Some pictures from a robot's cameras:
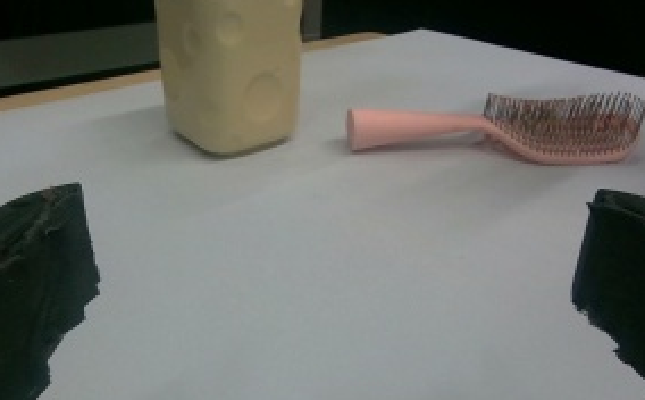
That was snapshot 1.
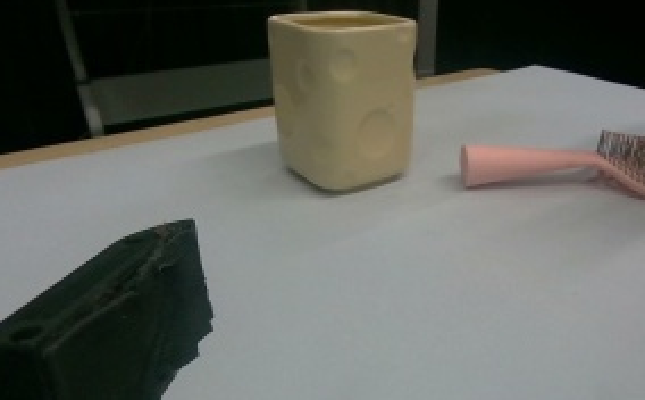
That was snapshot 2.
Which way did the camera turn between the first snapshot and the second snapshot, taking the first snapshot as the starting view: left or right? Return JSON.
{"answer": "left"}

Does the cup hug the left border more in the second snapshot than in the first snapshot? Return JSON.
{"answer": "no"}

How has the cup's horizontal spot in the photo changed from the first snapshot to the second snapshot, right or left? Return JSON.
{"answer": "right"}

